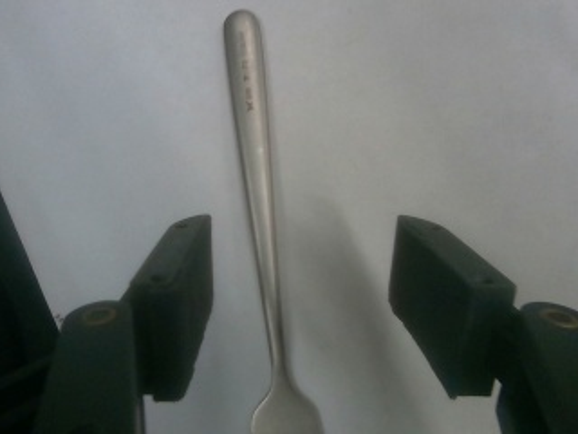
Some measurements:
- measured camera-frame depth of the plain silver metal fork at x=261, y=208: 0.13 m
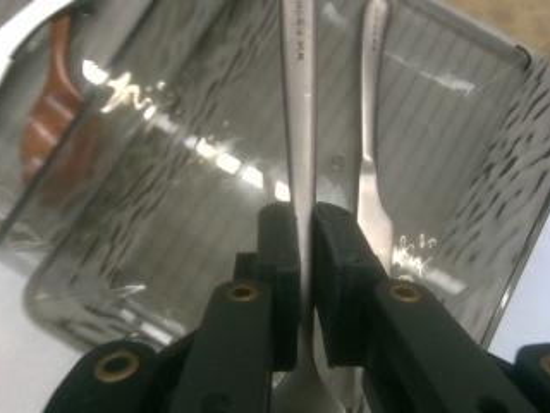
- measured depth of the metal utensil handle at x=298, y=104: 0.09 m
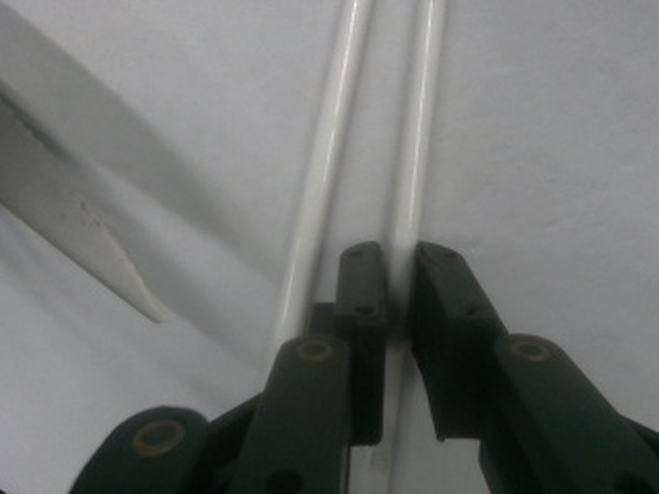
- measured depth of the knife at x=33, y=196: 0.09 m
